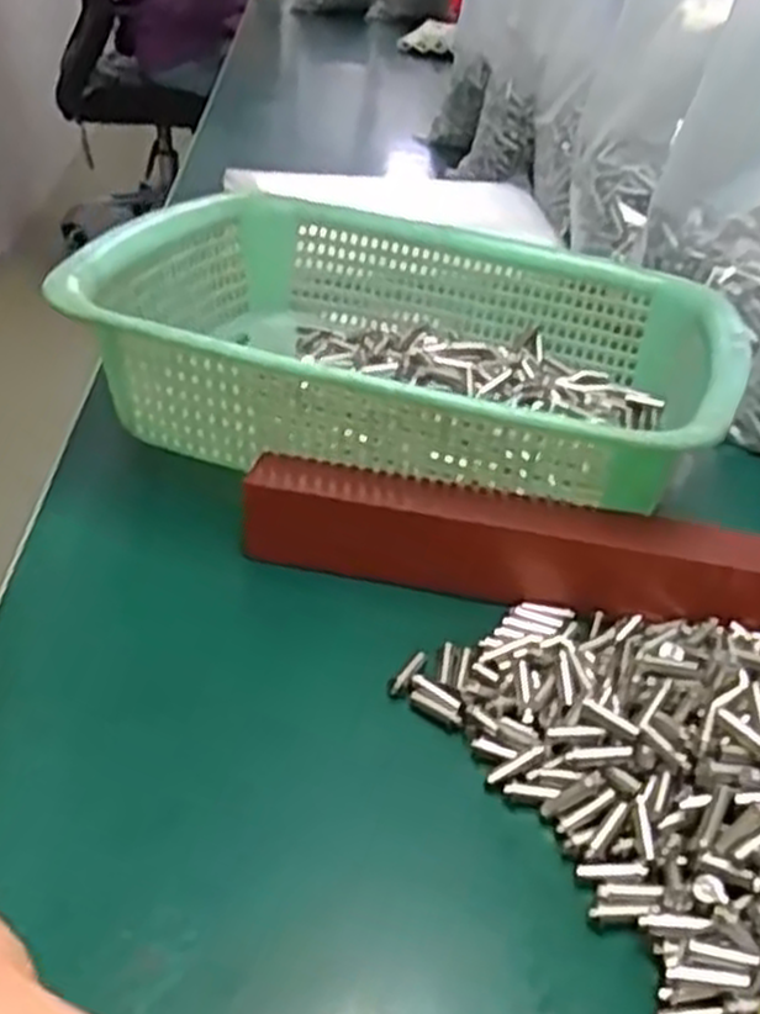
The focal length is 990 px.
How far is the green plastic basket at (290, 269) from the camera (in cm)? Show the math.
Edges: (40, 286), (738, 410)
True size ≈ 34.6 cm
Size in the image = √((738 - 40)² + (410 - 286)²) = 709 px
Depth = focal length × true size / size in the image = 990 × 34.6 / 709 = 48.3 cm
